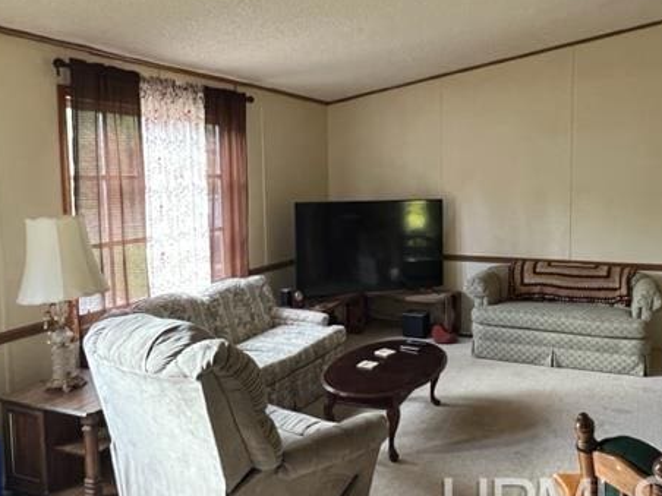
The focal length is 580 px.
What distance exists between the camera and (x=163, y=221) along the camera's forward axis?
431cm

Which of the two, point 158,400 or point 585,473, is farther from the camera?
point 158,400

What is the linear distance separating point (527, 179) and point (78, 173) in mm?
3959

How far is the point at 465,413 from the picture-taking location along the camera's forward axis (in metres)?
3.88

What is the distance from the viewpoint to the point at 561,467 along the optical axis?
308 centimetres

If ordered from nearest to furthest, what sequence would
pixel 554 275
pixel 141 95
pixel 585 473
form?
pixel 585 473, pixel 141 95, pixel 554 275

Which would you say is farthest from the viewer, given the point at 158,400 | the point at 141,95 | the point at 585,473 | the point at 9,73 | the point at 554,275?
the point at 554,275

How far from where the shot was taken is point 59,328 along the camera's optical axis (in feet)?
10.5

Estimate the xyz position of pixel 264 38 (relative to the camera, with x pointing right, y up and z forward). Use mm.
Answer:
(-445, 1414, 3888)

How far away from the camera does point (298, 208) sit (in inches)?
213

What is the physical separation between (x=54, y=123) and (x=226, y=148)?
153cm

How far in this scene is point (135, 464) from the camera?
2.48 m

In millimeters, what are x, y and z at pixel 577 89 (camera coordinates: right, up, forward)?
(2329, 1494, 5218)

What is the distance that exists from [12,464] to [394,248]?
3.60 metres

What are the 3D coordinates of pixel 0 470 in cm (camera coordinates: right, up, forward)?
(-159, -107, 298)

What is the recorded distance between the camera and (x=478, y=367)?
15.7ft

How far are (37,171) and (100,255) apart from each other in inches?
24.4

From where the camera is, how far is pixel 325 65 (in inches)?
189

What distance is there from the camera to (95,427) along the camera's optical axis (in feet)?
9.42

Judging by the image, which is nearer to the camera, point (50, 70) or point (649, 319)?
point (50, 70)

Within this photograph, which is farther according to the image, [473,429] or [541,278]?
[541,278]

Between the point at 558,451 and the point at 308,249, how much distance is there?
2930mm

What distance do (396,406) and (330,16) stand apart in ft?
7.89
